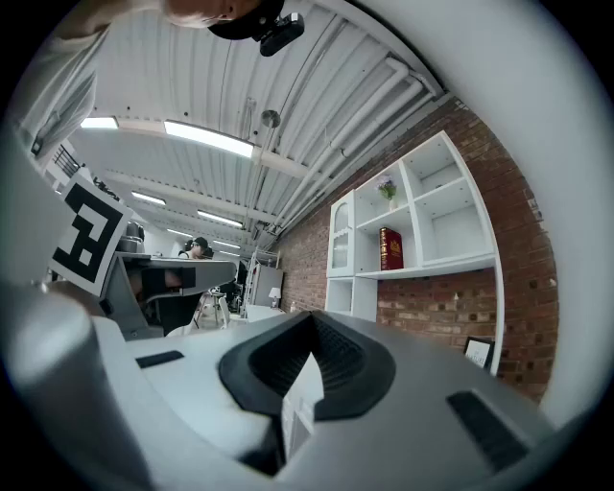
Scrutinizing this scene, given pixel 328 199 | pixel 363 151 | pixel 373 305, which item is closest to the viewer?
pixel 373 305

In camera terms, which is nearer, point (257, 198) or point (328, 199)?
point (328, 199)

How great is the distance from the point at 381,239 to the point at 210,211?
459.1 cm

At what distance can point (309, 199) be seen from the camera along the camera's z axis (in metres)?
2.312

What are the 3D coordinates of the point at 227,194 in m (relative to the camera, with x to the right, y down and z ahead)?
(-1.902, -1.106, 3.022)

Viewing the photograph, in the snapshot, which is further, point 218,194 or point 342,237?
point 218,194

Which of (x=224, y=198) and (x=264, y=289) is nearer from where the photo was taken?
(x=264, y=289)

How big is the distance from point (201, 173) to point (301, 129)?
223.4 centimetres

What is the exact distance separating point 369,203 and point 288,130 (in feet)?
4.649

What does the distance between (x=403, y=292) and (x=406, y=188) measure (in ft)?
2.092

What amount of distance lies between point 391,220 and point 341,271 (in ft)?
1.508

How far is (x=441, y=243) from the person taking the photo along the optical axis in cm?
61.4

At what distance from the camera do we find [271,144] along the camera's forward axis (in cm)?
175.8

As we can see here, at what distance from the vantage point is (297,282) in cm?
240.2

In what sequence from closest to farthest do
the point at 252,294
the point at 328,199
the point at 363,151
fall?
the point at 363,151 < the point at 328,199 < the point at 252,294

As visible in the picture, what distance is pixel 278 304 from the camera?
3.014 metres

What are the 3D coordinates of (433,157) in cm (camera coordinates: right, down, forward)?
(68.8, -47.0, 59.5)

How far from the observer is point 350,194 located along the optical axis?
1.059 meters

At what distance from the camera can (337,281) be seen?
3.585 ft

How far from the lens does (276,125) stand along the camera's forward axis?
44.19 inches

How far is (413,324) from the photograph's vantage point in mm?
684

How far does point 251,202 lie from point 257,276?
173.8 cm

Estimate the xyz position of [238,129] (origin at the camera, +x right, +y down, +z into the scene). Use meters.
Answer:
(-0.940, -1.476, 1.518)
